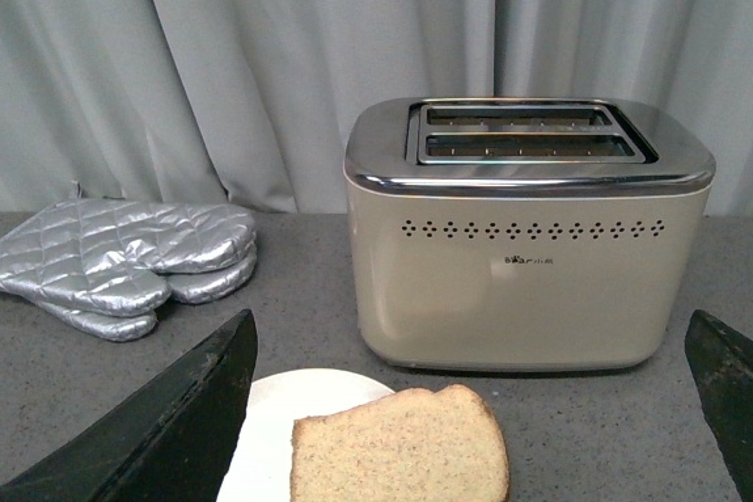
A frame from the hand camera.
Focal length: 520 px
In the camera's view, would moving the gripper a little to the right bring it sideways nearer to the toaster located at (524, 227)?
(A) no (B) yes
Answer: (B) yes
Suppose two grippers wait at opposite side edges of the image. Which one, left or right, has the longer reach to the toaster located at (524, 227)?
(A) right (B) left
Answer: (B) left
